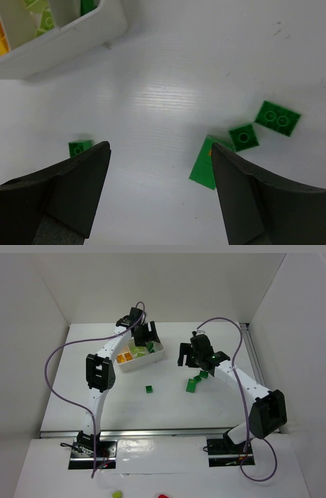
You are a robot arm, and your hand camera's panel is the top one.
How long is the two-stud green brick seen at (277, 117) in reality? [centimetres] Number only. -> 4.6
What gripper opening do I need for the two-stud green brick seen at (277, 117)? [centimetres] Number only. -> 3.1
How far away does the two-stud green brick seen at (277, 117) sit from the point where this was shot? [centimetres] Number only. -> 25.2
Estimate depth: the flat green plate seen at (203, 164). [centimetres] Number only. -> 27.2
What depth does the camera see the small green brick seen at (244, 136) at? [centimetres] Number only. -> 26.6
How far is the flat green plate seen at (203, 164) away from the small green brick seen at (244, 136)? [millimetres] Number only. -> 65
